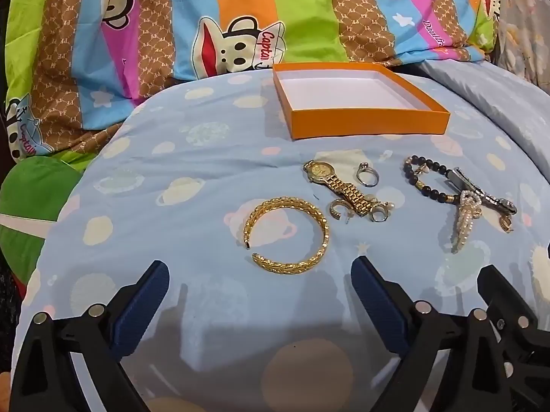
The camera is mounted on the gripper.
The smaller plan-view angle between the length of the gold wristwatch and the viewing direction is 26°.
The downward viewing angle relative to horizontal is 49°.
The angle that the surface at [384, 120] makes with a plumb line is 2°.
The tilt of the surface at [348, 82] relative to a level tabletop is 3°.
